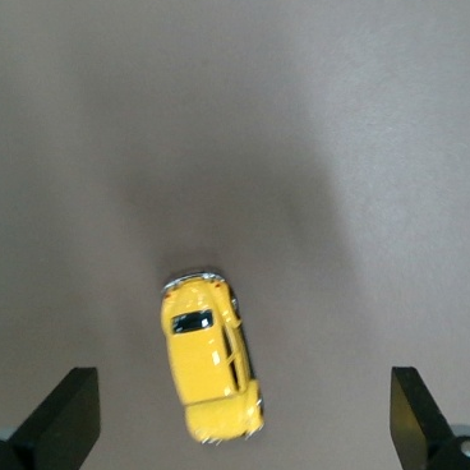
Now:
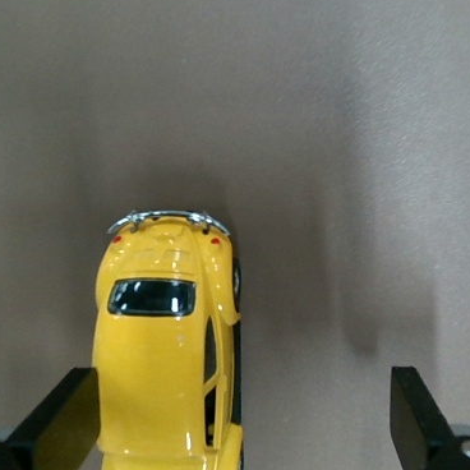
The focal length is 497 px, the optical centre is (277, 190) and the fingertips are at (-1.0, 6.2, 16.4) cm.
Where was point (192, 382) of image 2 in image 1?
[221, 360]
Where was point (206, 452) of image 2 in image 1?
[237, 394]
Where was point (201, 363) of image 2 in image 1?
[223, 350]
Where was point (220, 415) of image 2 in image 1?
[241, 374]
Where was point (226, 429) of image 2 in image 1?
[247, 381]
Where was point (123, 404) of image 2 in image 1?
[188, 378]
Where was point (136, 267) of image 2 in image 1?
[180, 309]
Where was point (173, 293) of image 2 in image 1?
[201, 317]
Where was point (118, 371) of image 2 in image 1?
[183, 362]
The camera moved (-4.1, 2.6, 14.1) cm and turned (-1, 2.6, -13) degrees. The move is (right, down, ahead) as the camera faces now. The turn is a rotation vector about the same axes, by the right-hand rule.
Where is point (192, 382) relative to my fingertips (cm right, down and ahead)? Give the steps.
In image 1: (221, 360)
Lens distortion: small
Corrected for the turn = (221, 360) rotated by (1, -2.6, 13) degrees = (163, 332)
Parallax in y = 332 − 382 = -50 px
Pixels from centre = 332 − 190 = 142 px
Depth = (focal length × move down − pixels from centre × move ahead) / parallax = (497 × 2.6 − 142 × 14.1) / (-50) = (1292.2 − 2002.2) / (-50) = -710 / (-50) = 14.2 cm
Right of the camera = (x − centre x) × depth / focal length = (192 − 277) × 14.2 / 497 = -2.4 cm
Down from the camera = (y − centre y) × depth / focal length = (382 − 190) × 14.2 / 497 = 5.5 cm
From the fingertips = (right, down, depth) − fingertips = (-2.4, 5.5, 14.2) − (-1.0, 6.2, 16.4) = (-1.4, -0.7, -2.2) cm
Would closing now pinch that exact spot? yes
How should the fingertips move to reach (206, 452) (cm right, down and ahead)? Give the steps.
In image 1: (237, 394)
Lens distortion: small
Corrected for the turn = (237, 394) rotated by (1, -2.6, 13) degrees = (171, 369)
Parallax in y = 369 − 452 = -83 px
Pixels from centre = 369 − 190 = 179 px
Depth = (focal length × move down − pixels from centre × move ahead) / parallax = (497 × 2.6 − 179 × 14.1) / (-83) = (1292.2 − 2523.9) / (-83) = -1231.7 / (-83) = 14.8 cm
Right of the camera = (x − centre x) × depth / focal length = (206 − 277) × 14.8 / 497 = -2.1 cm
Down from the camera = (y − centre y) × depth / focal length = (452 − 190) × 14.8 / 497 = 7.8 cm
From the fingertips = (right, down, depth) − fingertips = (-2.1, 7.8, 14.8) − (-1.0, 6.2, 16.4) = (-1.1, 1.6, -1.6) cm
Would closing now pinch that exact spot? maybe
